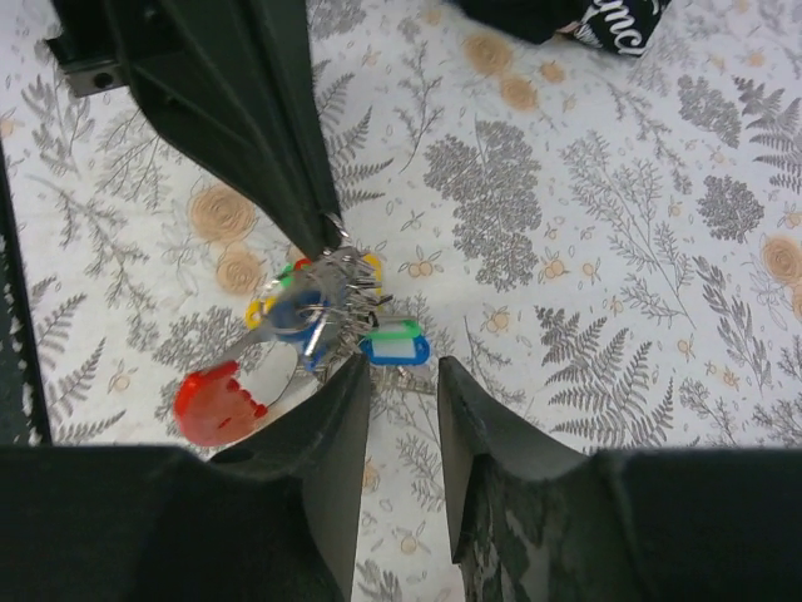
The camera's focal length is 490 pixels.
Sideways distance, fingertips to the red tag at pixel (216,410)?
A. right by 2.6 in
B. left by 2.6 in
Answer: B.
